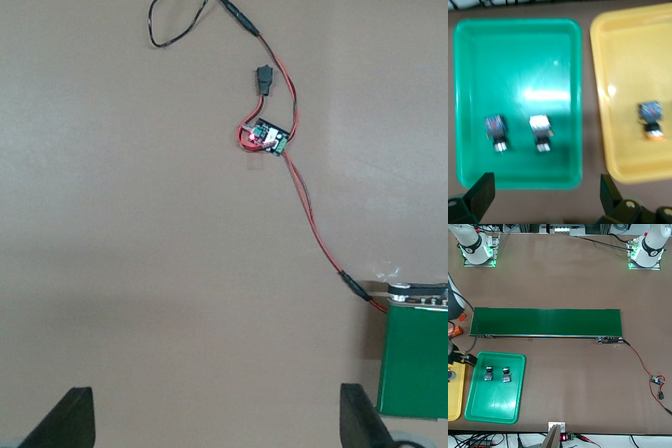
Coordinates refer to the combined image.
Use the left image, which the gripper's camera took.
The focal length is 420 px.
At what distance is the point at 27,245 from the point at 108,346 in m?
0.18

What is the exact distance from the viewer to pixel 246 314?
23.73 inches

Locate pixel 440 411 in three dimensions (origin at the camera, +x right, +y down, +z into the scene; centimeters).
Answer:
(28.9, 25.1, 53.0)

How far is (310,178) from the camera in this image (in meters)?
0.59

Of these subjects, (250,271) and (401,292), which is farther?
(250,271)

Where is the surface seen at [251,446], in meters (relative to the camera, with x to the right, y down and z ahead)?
(0.041, 0.336, 0.615)

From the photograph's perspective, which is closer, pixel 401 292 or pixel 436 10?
pixel 401 292

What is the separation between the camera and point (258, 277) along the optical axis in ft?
1.96

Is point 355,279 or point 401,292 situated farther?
point 355,279

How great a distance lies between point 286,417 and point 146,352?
0.23 m

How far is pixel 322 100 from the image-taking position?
1.895ft

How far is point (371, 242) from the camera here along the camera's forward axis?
1.934ft

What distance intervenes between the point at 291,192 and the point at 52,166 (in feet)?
1.10

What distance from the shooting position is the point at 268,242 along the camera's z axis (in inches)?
23.41

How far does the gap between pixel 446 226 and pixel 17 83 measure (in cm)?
63.4

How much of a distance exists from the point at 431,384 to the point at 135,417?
1.387 feet

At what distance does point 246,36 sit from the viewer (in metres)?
0.57

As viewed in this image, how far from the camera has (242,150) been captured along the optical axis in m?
0.59

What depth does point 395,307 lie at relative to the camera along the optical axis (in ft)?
1.73

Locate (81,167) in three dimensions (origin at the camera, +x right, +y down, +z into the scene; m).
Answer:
(-0.198, -0.079, 0.595)

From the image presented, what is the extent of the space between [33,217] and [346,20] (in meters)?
0.51
